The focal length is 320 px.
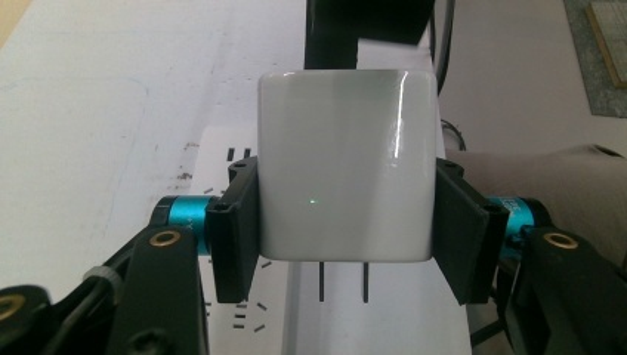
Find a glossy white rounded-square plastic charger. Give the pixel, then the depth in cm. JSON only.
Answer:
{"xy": [343, 167], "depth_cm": 9.2}

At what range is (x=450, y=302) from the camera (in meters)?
0.241

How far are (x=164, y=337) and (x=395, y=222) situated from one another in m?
0.065

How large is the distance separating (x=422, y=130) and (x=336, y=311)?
0.190m

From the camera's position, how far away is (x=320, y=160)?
3.65 inches

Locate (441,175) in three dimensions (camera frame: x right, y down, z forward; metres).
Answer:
(0.037, -0.001, 0.093)

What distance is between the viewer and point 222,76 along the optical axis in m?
0.344

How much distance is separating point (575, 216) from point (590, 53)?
121.1cm

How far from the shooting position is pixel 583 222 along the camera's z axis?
0.367m

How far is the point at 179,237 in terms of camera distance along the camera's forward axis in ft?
0.235

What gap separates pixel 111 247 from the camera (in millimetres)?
270

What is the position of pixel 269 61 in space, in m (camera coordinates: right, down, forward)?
(-0.048, -0.127, 0.350)

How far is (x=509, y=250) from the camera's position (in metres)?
0.080

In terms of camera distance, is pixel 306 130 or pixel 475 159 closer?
pixel 306 130

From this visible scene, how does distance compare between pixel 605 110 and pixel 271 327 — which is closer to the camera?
pixel 271 327

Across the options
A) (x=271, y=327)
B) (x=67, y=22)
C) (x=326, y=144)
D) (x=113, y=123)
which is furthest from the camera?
(x=67, y=22)

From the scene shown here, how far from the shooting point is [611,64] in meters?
1.148

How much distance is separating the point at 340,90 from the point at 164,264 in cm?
6.3
